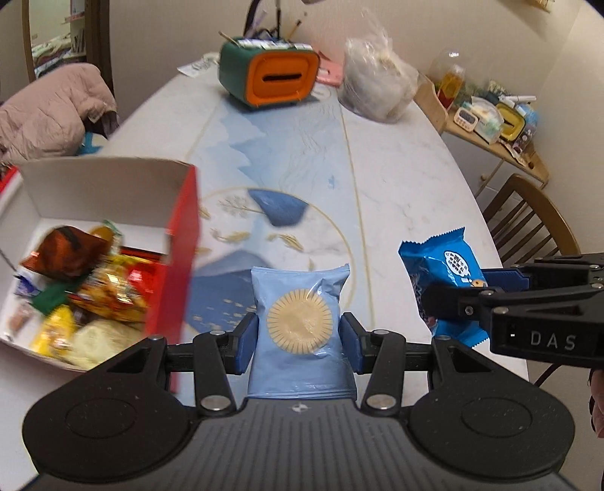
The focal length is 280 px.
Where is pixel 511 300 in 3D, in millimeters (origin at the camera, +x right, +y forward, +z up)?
(98, 102, -22)

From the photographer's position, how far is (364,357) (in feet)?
0.320

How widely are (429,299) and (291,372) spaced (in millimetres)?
98

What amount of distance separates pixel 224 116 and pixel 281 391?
551 mm

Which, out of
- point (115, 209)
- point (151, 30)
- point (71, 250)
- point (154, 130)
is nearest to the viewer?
point (71, 250)

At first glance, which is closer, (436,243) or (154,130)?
(436,243)

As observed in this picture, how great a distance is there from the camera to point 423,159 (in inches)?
23.28

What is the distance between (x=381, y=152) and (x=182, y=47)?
0.871 meters

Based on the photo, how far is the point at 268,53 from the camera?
1.464ft

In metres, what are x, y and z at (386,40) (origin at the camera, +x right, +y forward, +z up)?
(0.235, 0.578, 0.567)

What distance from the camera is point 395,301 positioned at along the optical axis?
0.351m

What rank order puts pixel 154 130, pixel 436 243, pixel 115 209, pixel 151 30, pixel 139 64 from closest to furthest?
pixel 436 243
pixel 115 209
pixel 154 130
pixel 151 30
pixel 139 64

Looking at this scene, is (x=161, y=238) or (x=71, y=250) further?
(x=161, y=238)

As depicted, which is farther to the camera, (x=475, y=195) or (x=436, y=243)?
(x=475, y=195)

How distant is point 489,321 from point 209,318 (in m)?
0.261

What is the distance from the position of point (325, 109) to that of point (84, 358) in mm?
680

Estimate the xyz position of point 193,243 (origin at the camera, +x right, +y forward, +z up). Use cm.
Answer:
(-11.9, 30.6, 0.9)

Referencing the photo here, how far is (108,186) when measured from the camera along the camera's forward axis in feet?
0.900

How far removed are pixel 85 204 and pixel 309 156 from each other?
1.244 feet

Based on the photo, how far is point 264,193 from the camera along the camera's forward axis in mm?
414

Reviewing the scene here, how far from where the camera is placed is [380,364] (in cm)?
7.9

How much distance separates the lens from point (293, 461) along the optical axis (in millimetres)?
43

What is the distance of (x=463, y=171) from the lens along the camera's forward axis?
2.708 ft
